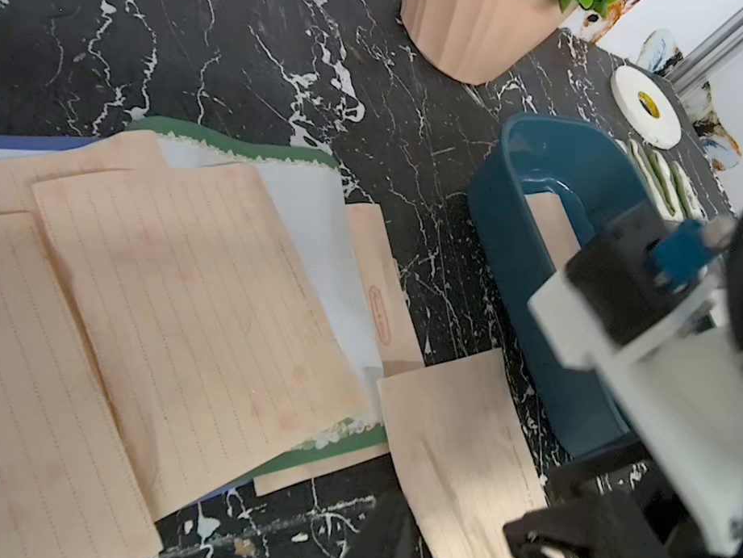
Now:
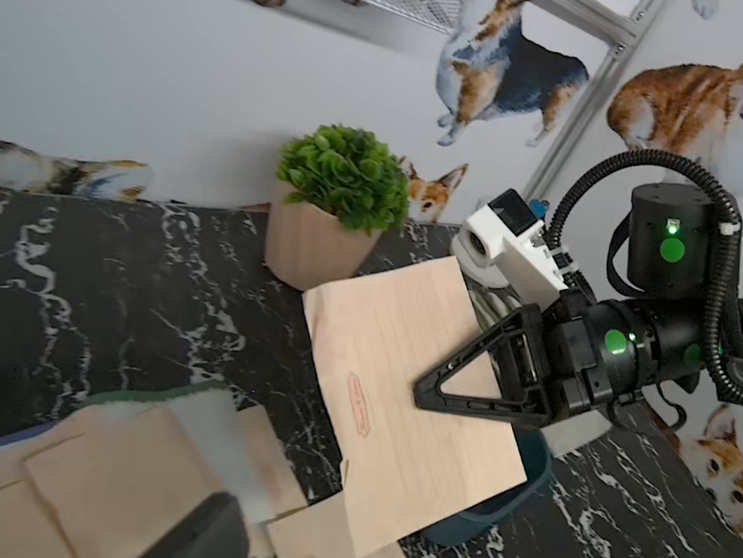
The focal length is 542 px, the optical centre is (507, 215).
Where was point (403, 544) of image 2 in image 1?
[534, 446]
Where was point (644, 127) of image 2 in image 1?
out of view
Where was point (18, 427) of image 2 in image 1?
[39, 130]
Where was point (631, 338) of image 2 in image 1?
moved
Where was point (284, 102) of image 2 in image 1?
out of view
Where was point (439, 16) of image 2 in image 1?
out of view
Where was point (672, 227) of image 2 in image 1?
moved
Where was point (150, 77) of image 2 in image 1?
out of view
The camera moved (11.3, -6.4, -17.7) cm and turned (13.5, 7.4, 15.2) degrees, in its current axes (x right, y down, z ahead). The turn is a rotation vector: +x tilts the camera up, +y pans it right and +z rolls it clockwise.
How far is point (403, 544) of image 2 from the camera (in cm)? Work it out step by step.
Same point in image 1: (534, 446)
Lens distortion: small, but non-square pixels can throw off triangulation
Depth ~ 48.3 cm
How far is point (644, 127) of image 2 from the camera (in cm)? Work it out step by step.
Same point in image 1: out of view, so can't triangulate
Depth ~ 94.7 cm
